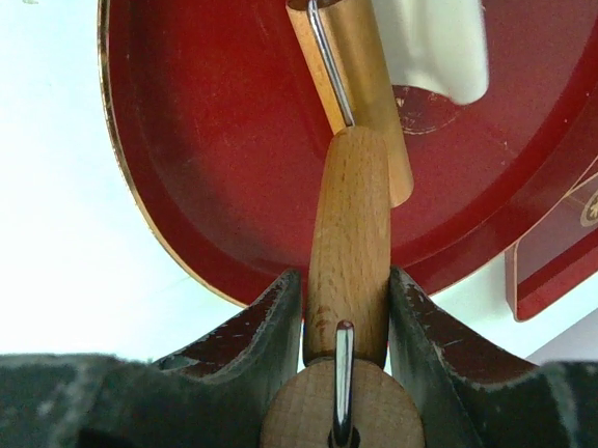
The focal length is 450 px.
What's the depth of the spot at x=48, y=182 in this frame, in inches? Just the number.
7.0

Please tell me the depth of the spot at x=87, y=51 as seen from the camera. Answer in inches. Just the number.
6.2

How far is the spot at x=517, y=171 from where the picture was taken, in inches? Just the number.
11.7

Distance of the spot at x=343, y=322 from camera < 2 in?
Nope.

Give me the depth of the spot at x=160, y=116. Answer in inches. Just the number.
6.9

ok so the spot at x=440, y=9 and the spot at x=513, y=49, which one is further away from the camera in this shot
spot at x=513, y=49

